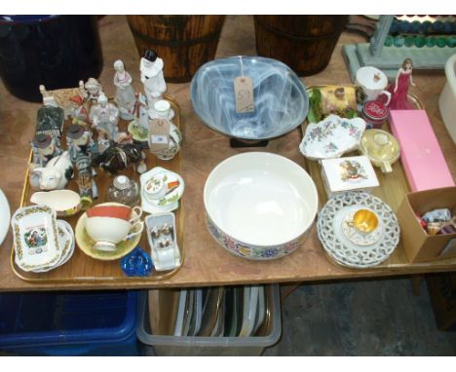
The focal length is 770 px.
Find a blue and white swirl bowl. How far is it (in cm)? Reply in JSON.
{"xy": [267, 97], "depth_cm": 197.0}
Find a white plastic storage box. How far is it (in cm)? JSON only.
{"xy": [211, 342], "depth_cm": 193.6}
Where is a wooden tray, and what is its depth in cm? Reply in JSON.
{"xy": [93, 265], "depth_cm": 172.6}
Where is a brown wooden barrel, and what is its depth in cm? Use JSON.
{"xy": [178, 41], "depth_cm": 192.7}
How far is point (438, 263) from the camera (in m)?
1.752
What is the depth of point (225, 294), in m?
2.083
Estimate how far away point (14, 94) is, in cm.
200.9
